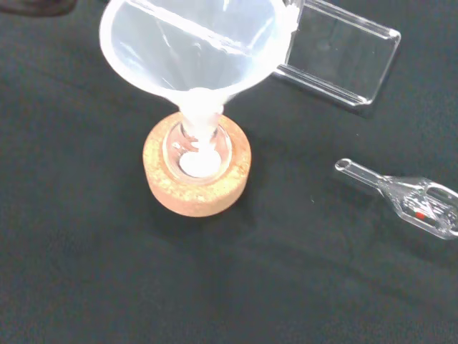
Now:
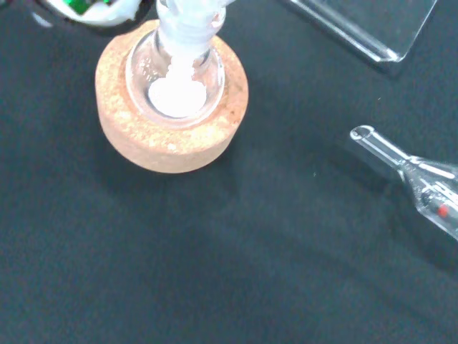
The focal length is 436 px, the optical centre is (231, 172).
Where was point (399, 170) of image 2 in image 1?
[377, 188]
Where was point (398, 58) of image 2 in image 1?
[368, 101]
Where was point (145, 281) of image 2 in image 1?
[196, 296]
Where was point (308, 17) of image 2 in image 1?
[291, 82]
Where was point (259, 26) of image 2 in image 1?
[255, 96]
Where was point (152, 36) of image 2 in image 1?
[178, 126]
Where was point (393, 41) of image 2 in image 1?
[362, 89]
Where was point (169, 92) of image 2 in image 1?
[194, 161]
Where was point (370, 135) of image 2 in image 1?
[349, 165]
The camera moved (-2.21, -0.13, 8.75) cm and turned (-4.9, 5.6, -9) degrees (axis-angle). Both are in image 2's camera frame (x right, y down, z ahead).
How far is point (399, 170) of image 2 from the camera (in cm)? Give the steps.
Match in image 1: (377, 188)
Lens distortion: small
Corrected for the turn = (377, 188) rotated by (4.9, -5.6, 9) degrees = (330, 170)
Disparity in x = 330 - 399 = -69 px
Pixels from centre = 330 - 231 = 99 px
Depth = (focal length * move right - pixels from centre * move ahead) / disparity = (436 * (-2.21) - 99 * 8.75) / (-69) = (-963.56 - 866.25) / (-69) = -1829.81 / (-69) = 26.5 cm
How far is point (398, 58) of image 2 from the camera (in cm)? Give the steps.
Match in image 1: (368, 101)
Lens distortion: small
Corrected for the turn = (368, 101) rotated by (4.9, -5.6, 9) degrees = (336, 84)
Disparity in x = 336 - 398 = -62 px
Pixels from centre = 336 - 231 = 105 px
Depth = (focal length * move right - pixels from centre * move ahead) / disparity = (436 * (-2.21) - 105 * 8.75) / (-62) = (-963.56 - 918.75) / (-62) = -1882.31 / (-62) = 30.4 cm
